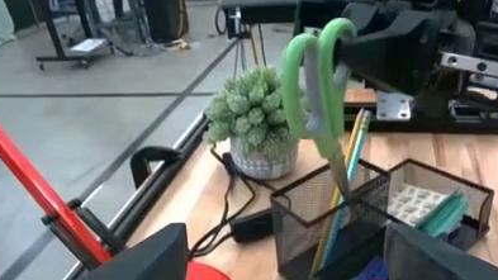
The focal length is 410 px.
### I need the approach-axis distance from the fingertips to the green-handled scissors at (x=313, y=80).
Roughly 16.0 cm.

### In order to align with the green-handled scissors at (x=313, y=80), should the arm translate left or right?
Right.

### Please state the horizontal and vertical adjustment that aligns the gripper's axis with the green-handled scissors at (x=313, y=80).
2.9 cm right, 2.0 cm up.

